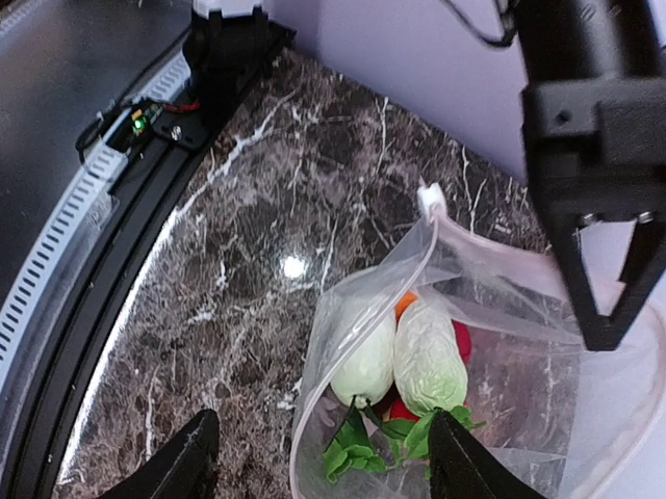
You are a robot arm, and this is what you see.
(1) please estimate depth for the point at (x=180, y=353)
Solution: The depth is 0.327 metres.
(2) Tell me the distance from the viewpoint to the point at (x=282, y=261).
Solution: It's 0.397 metres away.
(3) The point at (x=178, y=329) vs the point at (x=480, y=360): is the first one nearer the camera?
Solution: yes
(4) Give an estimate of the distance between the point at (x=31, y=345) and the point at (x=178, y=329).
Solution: I'd say 0.164 metres.
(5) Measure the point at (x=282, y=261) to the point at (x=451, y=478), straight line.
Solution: Somewhere around 0.335 metres.
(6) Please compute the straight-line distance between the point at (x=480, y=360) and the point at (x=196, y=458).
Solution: Somewhere around 0.457 metres.
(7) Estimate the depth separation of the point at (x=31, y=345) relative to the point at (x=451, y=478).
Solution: Around 0.194 metres deeper.
